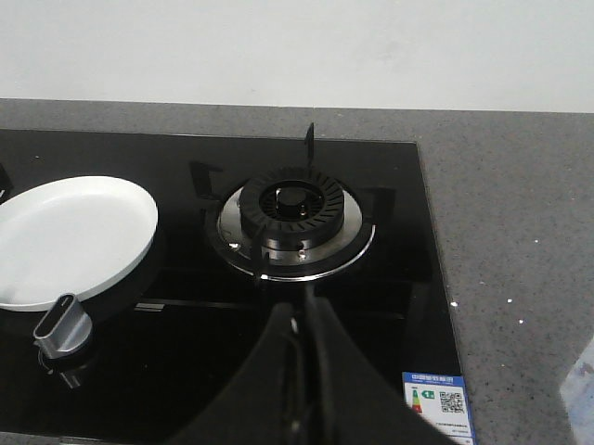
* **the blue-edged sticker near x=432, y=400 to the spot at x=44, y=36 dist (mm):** 688
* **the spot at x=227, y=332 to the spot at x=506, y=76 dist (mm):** 531
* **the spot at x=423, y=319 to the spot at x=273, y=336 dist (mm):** 326
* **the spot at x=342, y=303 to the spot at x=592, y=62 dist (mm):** 514
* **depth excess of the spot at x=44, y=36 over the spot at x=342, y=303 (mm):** 258
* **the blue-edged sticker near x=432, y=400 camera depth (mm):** 337
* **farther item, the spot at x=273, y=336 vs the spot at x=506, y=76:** spot at x=506, y=76
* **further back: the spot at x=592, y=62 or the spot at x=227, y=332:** spot at x=592, y=62
